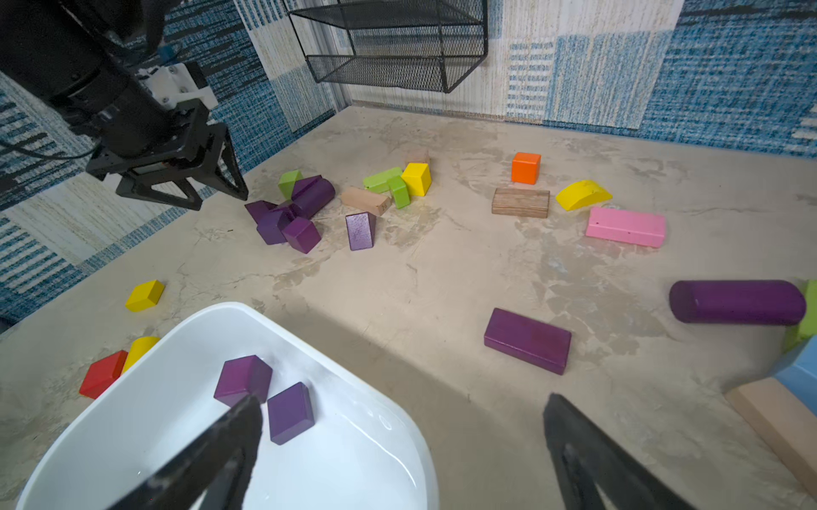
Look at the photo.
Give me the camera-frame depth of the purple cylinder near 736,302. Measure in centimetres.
19.8 centimetres

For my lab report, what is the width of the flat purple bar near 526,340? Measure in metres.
0.031 metres

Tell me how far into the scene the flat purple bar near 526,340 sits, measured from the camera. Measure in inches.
8.8 inches

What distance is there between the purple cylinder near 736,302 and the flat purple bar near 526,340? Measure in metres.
0.141 metres

